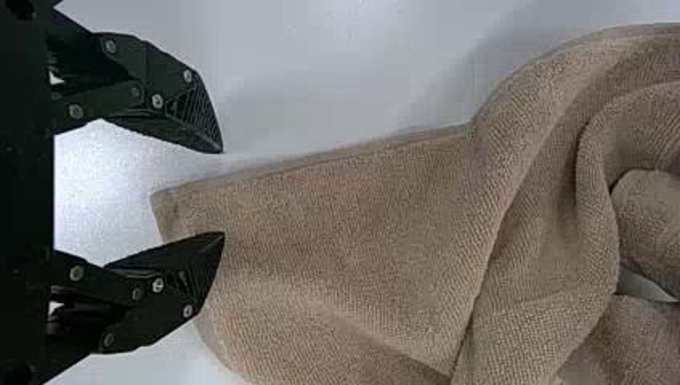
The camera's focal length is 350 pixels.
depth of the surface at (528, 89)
194 millimetres.
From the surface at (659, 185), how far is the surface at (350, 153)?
184 millimetres.
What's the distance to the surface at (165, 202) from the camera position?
203 millimetres.
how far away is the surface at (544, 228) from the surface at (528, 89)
81 millimetres.
